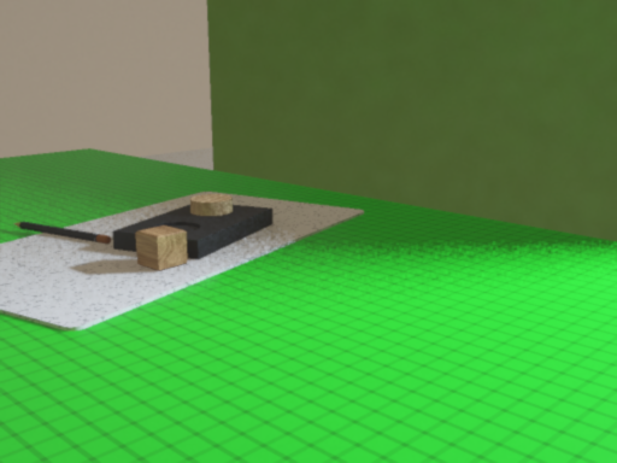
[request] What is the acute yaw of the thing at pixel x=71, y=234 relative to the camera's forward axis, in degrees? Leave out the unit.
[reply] 59
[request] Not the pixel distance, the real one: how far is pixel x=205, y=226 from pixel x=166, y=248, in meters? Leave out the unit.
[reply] 0.076
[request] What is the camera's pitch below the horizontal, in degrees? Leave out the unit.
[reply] 14
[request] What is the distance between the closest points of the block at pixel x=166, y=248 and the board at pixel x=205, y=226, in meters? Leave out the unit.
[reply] 0.005
